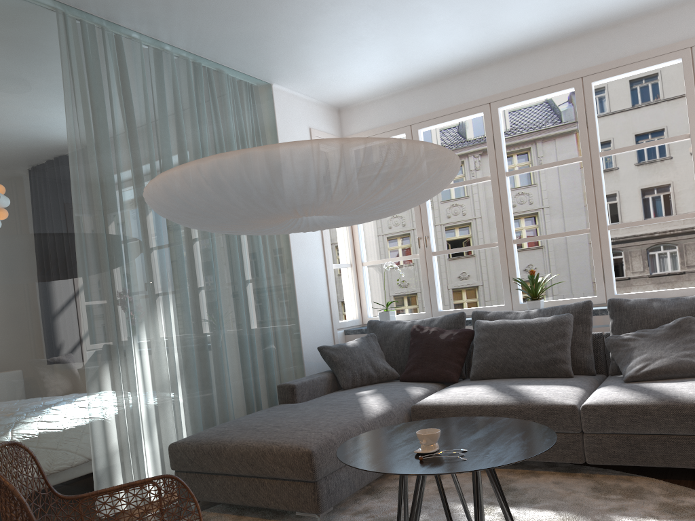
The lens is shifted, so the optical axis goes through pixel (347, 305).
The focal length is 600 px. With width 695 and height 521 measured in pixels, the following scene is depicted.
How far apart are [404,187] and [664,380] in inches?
73.1

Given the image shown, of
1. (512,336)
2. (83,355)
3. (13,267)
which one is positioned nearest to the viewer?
(13,267)

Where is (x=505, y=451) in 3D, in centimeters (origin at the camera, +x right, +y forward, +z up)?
(56, 210, -51)

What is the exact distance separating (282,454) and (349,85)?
3223 millimetres

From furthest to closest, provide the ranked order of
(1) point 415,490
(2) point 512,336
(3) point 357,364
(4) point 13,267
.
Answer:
1. (3) point 357,364
2. (2) point 512,336
3. (4) point 13,267
4. (1) point 415,490

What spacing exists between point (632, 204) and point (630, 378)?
5708cm

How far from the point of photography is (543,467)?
3.34 meters

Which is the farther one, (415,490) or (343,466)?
(343,466)

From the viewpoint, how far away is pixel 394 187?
244 cm

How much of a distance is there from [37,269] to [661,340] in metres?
3.35

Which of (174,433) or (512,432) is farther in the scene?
(174,433)

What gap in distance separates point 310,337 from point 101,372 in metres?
1.89

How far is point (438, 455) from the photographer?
7.05 ft

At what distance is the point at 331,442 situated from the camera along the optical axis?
9.45ft

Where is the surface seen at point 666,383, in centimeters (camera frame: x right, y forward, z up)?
(167, 313, -41)

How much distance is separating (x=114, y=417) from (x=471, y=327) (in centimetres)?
262

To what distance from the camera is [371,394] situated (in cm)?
385

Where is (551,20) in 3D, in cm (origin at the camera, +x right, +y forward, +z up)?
(138, 405, 193)

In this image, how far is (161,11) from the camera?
11.0ft

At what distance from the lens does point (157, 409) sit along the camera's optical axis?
135 inches

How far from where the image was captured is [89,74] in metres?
3.26

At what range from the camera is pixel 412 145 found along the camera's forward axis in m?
2.28
